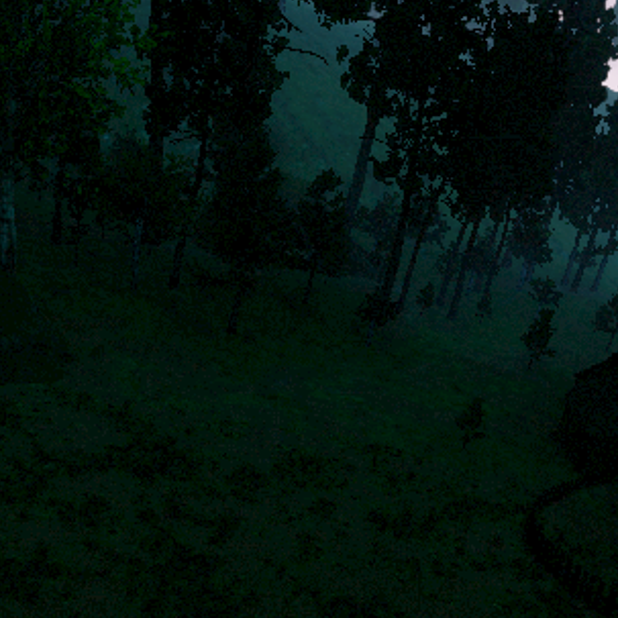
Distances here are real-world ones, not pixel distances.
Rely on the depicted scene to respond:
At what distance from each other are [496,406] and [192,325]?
2399 cm

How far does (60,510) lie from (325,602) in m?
10.8

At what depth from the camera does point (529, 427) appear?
47369 millimetres

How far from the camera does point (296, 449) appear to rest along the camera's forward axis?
36.4 metres

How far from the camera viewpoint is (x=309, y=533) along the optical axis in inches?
1088

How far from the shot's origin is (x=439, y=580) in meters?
25.0

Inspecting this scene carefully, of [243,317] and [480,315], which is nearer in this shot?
[243,317]

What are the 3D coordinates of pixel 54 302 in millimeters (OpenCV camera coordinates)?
(-16529, -26, 45751)

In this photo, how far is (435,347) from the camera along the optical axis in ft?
203

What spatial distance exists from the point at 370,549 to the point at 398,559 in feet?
4.33

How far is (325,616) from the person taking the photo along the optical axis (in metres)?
22.1

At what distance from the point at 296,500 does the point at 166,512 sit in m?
6.55

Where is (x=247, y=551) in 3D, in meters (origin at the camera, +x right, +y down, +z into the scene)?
(-2.43, 9.73, 25.28)

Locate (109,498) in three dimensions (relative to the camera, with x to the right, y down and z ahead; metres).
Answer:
(-8.18, 7.93, 27.09)

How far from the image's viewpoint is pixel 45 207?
7156cm

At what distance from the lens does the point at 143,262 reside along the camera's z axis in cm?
6017

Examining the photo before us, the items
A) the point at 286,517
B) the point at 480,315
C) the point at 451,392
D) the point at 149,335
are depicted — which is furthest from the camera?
the point at 480,315

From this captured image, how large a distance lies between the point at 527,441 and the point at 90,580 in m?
32.2

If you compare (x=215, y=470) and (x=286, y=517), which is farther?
(x=215, y=470)

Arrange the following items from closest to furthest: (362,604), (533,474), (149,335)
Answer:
(362,604)
(533,474)
(149,335)

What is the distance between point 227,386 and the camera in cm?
4343

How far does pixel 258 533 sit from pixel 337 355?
27.8 meters

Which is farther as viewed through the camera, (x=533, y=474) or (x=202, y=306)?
(x=202, y=306)
